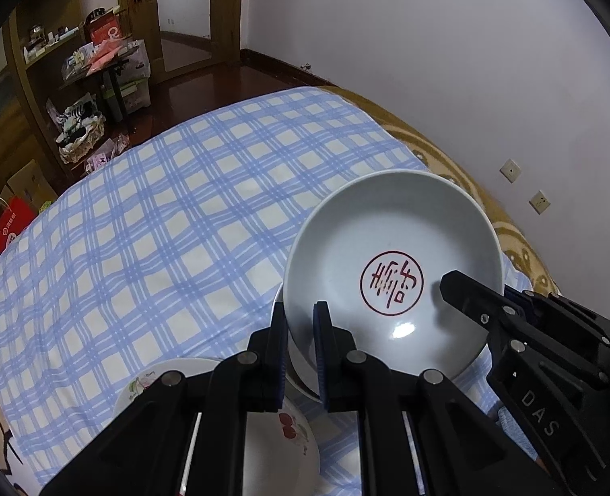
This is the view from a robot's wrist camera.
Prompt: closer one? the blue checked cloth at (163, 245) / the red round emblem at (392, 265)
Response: The red round emblem, I think.

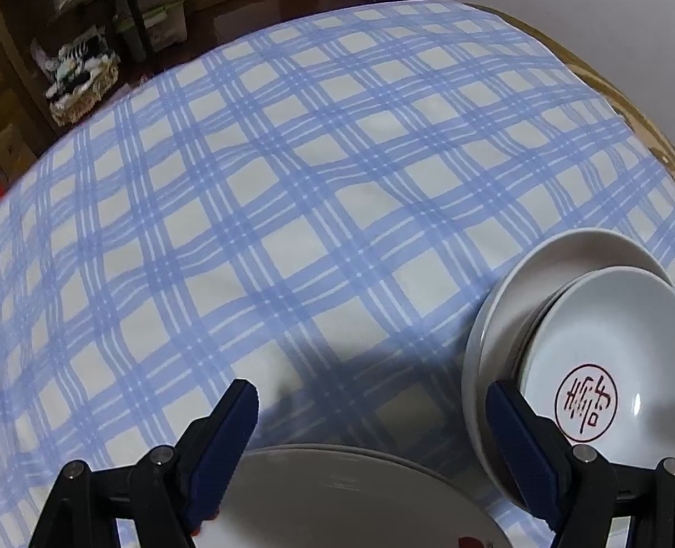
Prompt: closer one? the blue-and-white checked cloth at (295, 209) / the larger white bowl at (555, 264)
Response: The larger white bowl, I think.

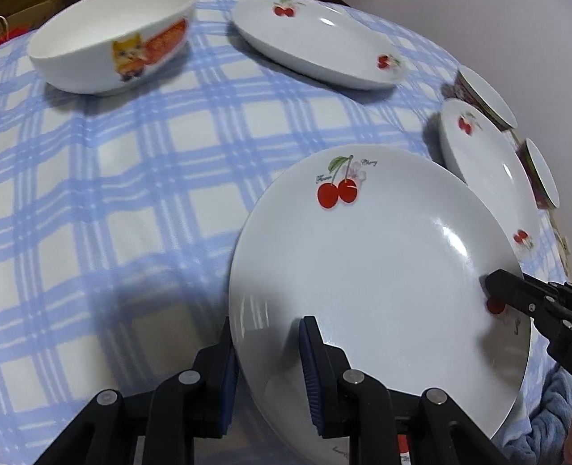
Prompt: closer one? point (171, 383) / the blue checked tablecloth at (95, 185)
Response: Point (171, 383), I think.

